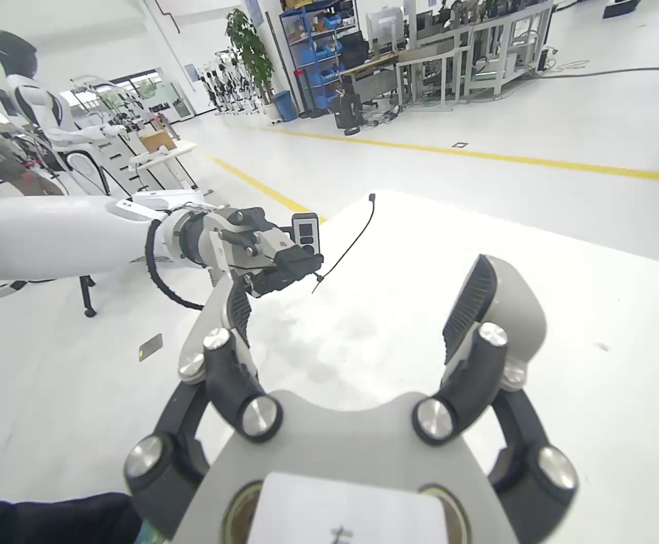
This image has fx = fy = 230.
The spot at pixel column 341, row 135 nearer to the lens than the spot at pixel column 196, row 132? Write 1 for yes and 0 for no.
1

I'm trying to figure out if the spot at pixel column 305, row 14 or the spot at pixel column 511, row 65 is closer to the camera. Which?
The spot at pixel column 511, row 65

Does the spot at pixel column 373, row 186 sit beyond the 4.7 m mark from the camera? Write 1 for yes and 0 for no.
0

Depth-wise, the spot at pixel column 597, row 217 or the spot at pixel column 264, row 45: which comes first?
The spot at pixel column 597, row 217

